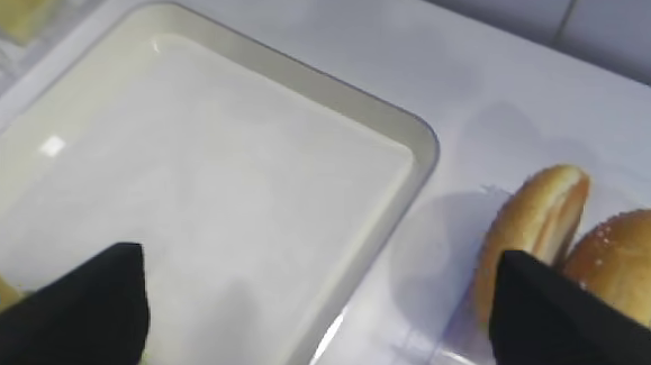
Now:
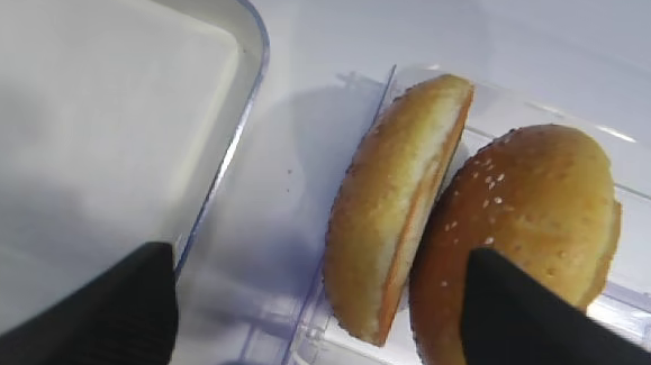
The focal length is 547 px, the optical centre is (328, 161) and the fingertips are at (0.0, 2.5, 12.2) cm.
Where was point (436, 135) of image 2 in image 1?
[558, 189]
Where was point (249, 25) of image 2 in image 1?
[427, 142]
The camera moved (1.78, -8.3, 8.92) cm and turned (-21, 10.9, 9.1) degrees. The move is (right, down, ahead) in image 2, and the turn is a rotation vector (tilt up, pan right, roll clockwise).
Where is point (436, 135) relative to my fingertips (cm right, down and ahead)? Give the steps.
In image 1: (558, 189)
Lens distortion: small
Corrected for the turn = (558, 189) rotated by (21, -10.9, -9.1) degrees = (438, -42)
Disparity in y = -42 − 135 = -177 px
Pixels from centre = -42 − 161 = -203 px
Depth = (focal length × move down − pixels from centre × move ahead) / disparity = (547 × (-8.3) − (-203) × 8.92) / (-177) = (-4540.1 − (-1810.76)) / (-177) = -2729.34 / (-177) = 15.4 cm
Right of the camera = (x − centre x) × depth / focal length = (436 − 328) × 15.4 / 547 = 3.0 cm
Down from the camera = (y − centre y) × depth / focal length = (135 − 161) × 15.4 / 547 = -0.7 cm
Offset = (right, down, depth) − fingertips = (3.0, -0.7, 15.4) − (0.0, 2.5, 12.2) = (3.0, -3.2, 3.2) cm
Would the fingertips close on that exact spot? no
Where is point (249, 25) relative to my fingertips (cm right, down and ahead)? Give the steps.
In image 1: (427, 142)
Lens distortion: small
Corrected for the turn = (427, 142) rotated by (21, -10.9, -9.1) degrees = (304, -77)
Disparity in y = -77 − 25 = -102 px
Pixels from centre = -77 − 161 = -238 px
Depth = (focal length × move down − pixels from centre × move ahead) / disparity = (547 × (-8.3) − (-238) × 8.92) / (-102) = (-4540.1 − (-2122.96)) / (-102) = -2417.14 / (-102) = 23.7 cm
Right of the camera = (x − centre x) × depth / focal length = (249 − 328) × 23.7 / 547 = -3.4 cm
Down from the camera = (y − centre y) × depth / focal length = (25 − 161) × 23.7 / 547 = -5.9 cm
Offset = (right, down, depth) − fingertips = (-3.4, -5.9, 23.7) − (0.0, 2.5, 12.2) = (-3.4, -8.4, 11.5) cm
Would the fingertips close on that exact spot? no
